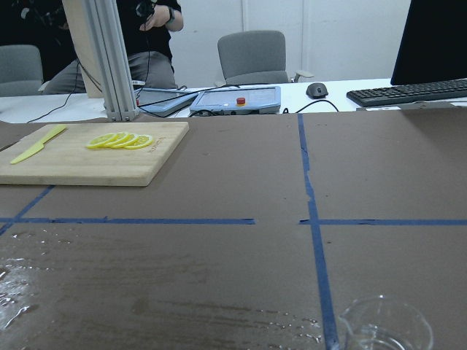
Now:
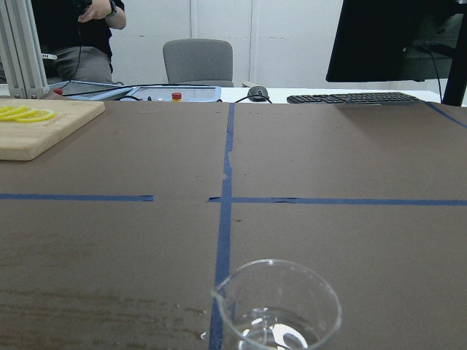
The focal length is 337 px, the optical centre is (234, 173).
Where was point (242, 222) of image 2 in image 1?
[332, 244]
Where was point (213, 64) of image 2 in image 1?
[266, 55]
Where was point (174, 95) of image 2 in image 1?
[238, 100]
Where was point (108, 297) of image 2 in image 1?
[243, 308]
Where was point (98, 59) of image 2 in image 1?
[161, 63]
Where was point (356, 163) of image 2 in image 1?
[427, 180]
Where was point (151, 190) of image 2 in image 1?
[250, 213]
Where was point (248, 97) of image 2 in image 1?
[308, 95]
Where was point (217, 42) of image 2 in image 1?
[270, 33]
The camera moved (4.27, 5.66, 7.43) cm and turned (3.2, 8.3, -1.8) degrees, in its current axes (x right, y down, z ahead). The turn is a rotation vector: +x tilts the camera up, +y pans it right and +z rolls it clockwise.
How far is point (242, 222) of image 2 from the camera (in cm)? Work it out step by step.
In image 1: (332, 244)
Lens distortion: small
Corrected for the turn = (332, 244) rotated by (-3.2, -8.3, 1.8) degrees = (279, 264)
Shift in y = 264 − 222 = 42 px
Pixels from centre = 264 − 173 = 91 px
Depth = (focal length × move down − pixels from centre × move ahead) / shift = (337 × 5.66 − 91 × 7.43) / 42 = (1907.42 − 676.13) / 42 = 1231.29 / 42 = 29.3 cm
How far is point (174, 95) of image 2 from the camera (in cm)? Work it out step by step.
In image 1: (238, 100)
Lens distortion: small
Corrected for the turn = (238, 100) rotated by (-3.2, -8.3, 1.8) degrees = (191, 118)
Shift in y = 118 − 95 = 23 px
Pixels from centre = 118 − 173 = -55 px
Depth = (focal length × move down − pixels from centre × move ahead) / shift = (337 × 5.66 − (-55) × 7.43) / 23 = (1907.42 − (-408.65)) / 23 = 2316.07 / 23 = 100.7 cm
